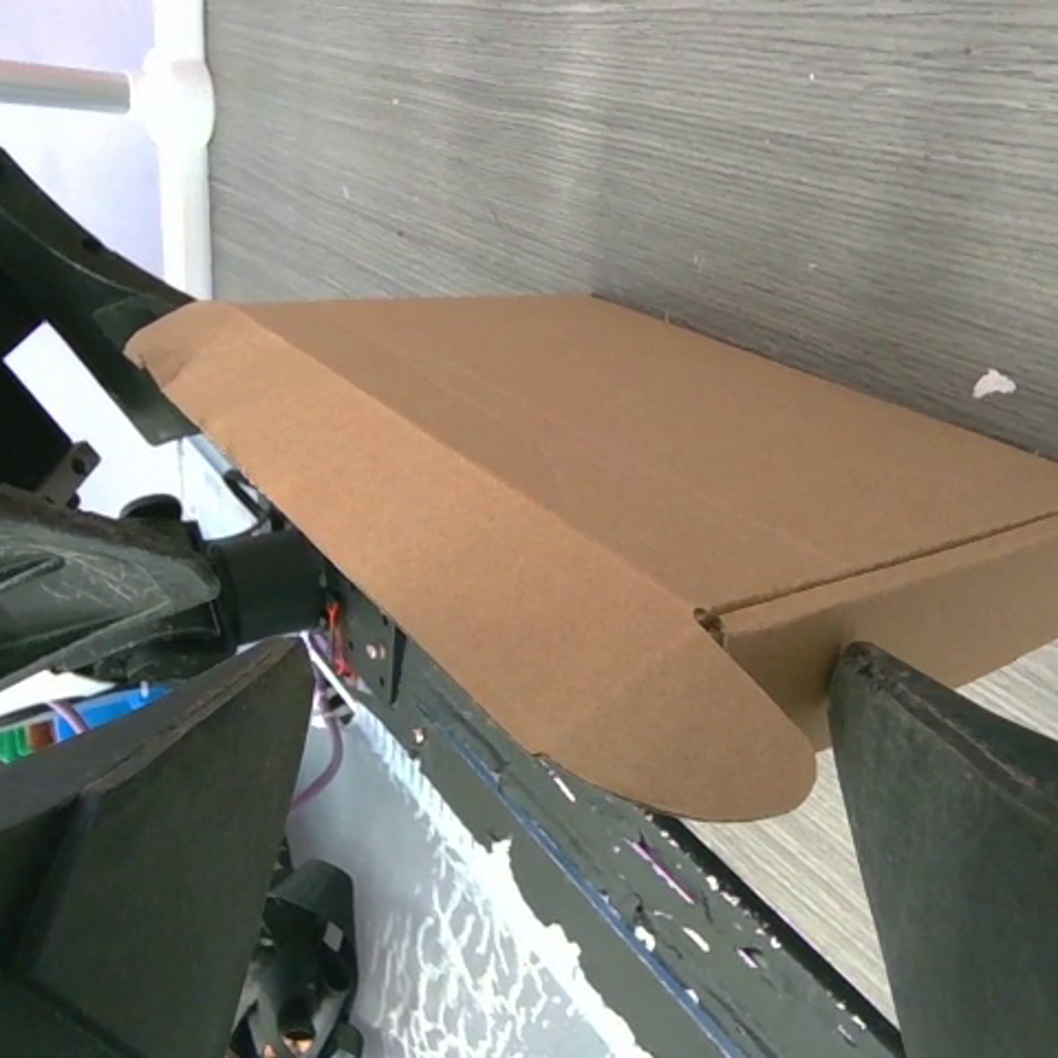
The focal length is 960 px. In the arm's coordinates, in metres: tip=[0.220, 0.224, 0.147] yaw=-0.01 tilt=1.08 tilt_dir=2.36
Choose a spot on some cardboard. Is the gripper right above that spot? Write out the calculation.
Cardboard: pixel (635, 516)
Going straight down, the gripper lands at: (562, 656)
Gap right in the image ≈ -0.005 m (measured parallel to the ground, though from here the point appears right of the landing spot)
Gap up in the image ≈ 0.019 m
Image right, in the arm's axes = (cos(yaw), sin(yaw)) = (cos(-0.01), sin(-0.01)) = (1.000, -0.010)
Image up, in the arm's axes = (-sin(yaw), cos(yaw)) = (0.010, 1.000)
Move = gap right × image right + gap up × image up = -0.005 × (1.000, -0.010) + 0.019 × (0.010, 1.000) = (-0.005, 0.019) m
New position = tip + move = (0.220, 0.224) + (-0.005, 0.019) = (0.215, 0.243) m
Distance to move = √((-0.005)² + 0.019²) = 0.01965 m
Lined up (within 0.02 m)? 0.01965 < 0.02, so yes
